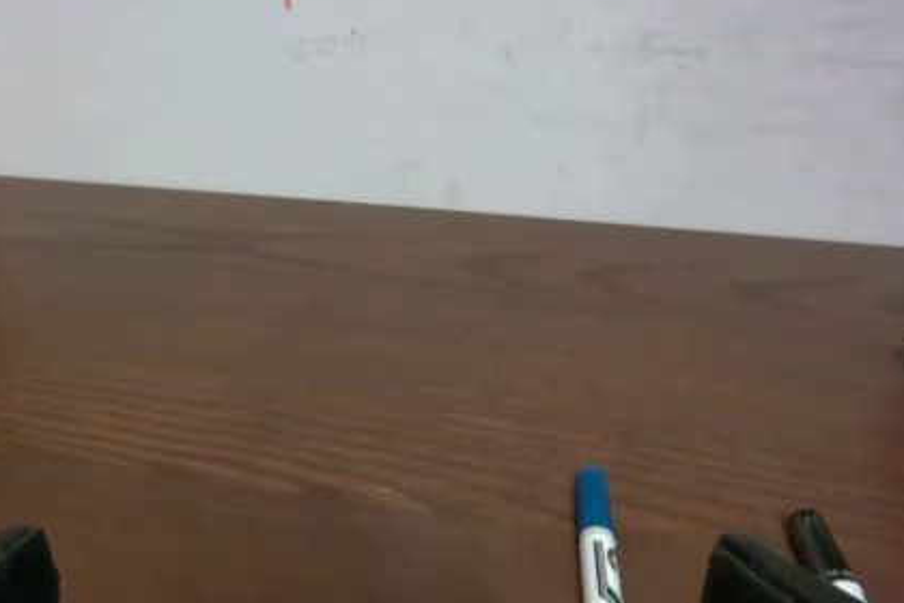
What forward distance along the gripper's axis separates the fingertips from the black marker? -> 6.4 inches
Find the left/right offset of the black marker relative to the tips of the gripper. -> Right: 7.5 inches
